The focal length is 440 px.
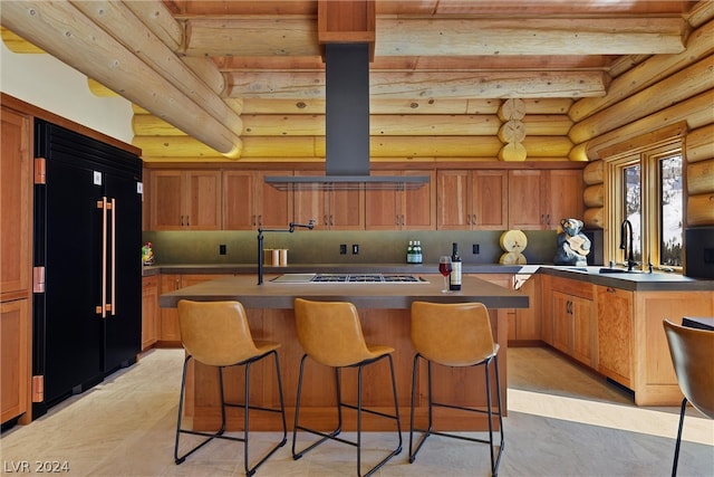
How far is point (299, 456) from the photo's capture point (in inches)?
107

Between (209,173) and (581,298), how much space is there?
4673 millimetres

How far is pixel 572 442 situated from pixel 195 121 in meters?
4.28

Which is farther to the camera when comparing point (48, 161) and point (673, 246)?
point (673, 246)

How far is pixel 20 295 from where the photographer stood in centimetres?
317

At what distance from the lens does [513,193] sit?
225 inches

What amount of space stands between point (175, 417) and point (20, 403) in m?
1.08

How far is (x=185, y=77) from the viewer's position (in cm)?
396

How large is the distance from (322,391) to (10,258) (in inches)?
95.1

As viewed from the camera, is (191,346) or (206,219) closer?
(191,346)

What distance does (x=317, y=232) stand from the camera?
20.0 ft

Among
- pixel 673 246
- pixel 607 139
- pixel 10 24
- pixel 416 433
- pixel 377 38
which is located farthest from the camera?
pixel 607 139

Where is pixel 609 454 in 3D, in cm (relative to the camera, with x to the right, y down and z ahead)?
(161, 137, 277)

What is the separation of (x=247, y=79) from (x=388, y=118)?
1926mm

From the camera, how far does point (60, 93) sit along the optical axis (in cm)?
440

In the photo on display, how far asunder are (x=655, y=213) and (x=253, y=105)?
4.88 m

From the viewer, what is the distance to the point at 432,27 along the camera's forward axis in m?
3.63

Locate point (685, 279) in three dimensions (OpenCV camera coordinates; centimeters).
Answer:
(269, 34, 356)

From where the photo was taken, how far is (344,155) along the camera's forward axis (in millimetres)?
3562

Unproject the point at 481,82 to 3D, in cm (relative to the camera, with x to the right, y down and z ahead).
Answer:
(140, -176, 491)

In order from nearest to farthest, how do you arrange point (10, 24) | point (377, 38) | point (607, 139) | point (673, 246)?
point (10, 24)
point (377, 38)
point (673, 246)
point (607, 139)

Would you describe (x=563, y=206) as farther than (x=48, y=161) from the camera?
Yes

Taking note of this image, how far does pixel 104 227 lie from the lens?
13.5ft
